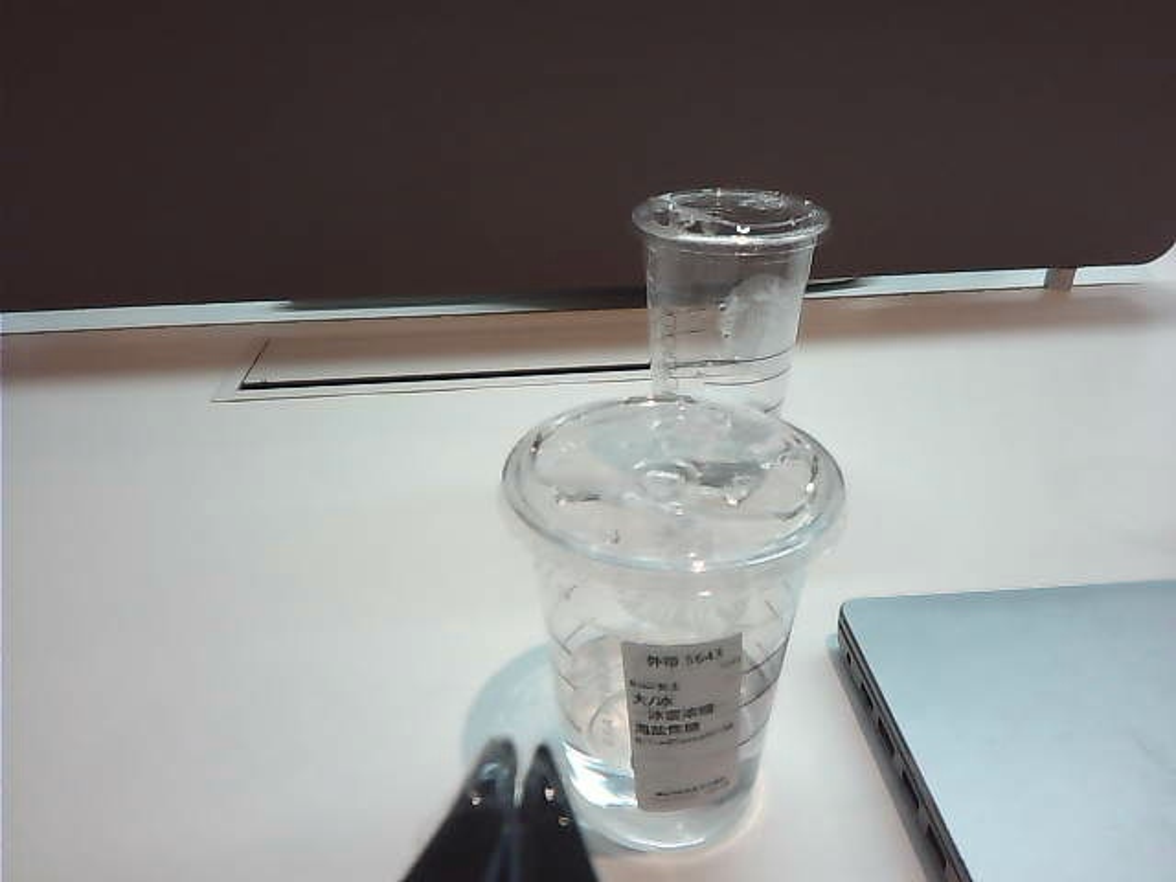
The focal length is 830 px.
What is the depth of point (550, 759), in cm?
29.9
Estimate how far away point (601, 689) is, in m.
0.23
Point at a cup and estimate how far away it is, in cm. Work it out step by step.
Position in the image: (728, 252)
Endpoints: (647, 284), (800, 305)
Size in pixels = sqrt((800 - 647)**2 + (305 - 284)**2) = 154 px
Real size ~ 7.5 cm
Depth = focal length * real size / size in pixels = 830 * 7.5 / 154 = 40.4 cm
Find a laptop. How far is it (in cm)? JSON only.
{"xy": [1022, 706], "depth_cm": 29.1}
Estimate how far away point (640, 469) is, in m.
0.23
